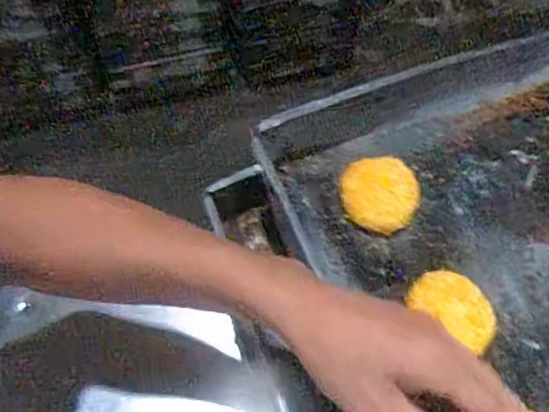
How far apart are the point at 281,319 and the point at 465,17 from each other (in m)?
0.300

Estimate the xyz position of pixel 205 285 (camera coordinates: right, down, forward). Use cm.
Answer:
(-4.0, 4.6, 32.3)

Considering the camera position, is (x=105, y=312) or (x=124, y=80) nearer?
(x=124, y=80)

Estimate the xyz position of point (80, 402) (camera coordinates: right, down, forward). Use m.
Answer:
(-0.188, 0.190, 0.542)

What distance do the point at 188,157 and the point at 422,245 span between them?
210 mm

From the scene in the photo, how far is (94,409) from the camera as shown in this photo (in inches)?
21.37

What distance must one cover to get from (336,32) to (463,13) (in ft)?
0.408

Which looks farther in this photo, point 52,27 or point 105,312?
point 105,312

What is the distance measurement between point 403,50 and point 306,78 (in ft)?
0.278

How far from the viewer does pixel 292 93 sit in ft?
1.443

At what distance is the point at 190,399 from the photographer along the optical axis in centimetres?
55.7

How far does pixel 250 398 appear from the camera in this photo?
55.2 centimetres

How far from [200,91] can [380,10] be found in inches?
5.59

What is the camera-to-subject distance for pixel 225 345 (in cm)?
57.3

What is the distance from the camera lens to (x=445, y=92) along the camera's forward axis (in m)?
0.521

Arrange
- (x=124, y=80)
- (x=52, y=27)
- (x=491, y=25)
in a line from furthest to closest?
(x=491, y=25)
(x=124, y=80)
(x=52, y=27)

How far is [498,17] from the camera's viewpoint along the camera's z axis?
472 millimetres

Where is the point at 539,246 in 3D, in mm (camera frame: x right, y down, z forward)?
(222, 34, 463)

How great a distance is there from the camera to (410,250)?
464 millimetres

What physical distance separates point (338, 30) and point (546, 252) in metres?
0.251

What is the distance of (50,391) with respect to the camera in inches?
21.15

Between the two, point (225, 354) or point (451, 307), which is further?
point (225, 354)

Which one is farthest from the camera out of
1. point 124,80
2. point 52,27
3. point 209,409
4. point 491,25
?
point 209,409
